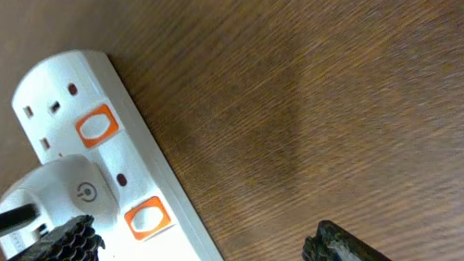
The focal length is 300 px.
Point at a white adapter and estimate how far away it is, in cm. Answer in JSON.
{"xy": [105, 178], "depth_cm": 15.4}
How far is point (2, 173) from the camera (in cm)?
25.1
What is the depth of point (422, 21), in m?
0.109
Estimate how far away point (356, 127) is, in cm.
12.4
